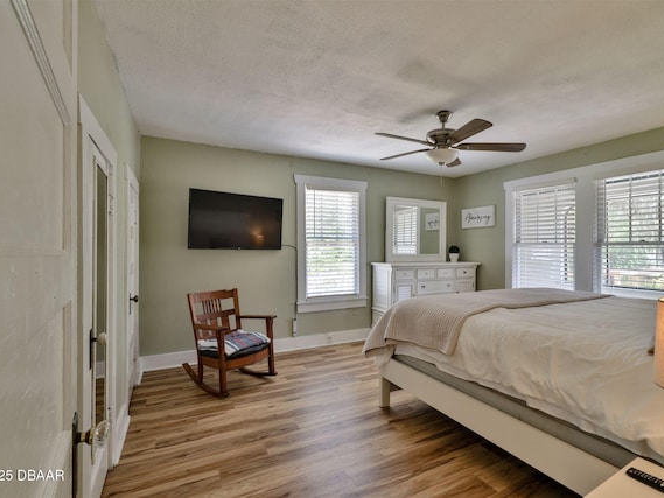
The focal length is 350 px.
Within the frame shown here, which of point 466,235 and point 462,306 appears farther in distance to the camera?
point 466,235

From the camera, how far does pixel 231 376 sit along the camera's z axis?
3.61m

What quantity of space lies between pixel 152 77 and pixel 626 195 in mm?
4503

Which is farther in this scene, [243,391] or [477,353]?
[243,391]

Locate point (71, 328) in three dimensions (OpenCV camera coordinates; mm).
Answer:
(-589, 180, 815)

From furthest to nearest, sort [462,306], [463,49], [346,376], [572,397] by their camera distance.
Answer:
[346,376], [462,306], [463,49], [572,397]

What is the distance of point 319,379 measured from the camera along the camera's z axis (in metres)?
3.48

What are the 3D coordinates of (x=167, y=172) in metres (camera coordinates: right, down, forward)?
(-1.77, -0.83, 3.83)

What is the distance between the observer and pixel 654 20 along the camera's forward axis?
1768 mm

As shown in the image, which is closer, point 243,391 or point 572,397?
point 572,397

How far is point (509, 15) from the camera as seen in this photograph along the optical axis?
175cm

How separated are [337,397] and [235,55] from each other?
2731 millimetres

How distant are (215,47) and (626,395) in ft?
8.88

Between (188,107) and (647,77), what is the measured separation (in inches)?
135

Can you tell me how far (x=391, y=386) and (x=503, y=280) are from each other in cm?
283

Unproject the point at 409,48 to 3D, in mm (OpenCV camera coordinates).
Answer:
(456, -1182, 2048)

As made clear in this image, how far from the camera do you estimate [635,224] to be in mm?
3489

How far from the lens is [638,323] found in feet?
6.52

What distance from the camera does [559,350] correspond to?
5.60 feet

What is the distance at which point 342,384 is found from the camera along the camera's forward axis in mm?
3373

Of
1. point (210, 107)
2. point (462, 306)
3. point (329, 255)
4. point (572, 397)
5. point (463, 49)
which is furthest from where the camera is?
point (329, 255)

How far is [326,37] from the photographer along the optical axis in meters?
1.97

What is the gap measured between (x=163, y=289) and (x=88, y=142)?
270 cm
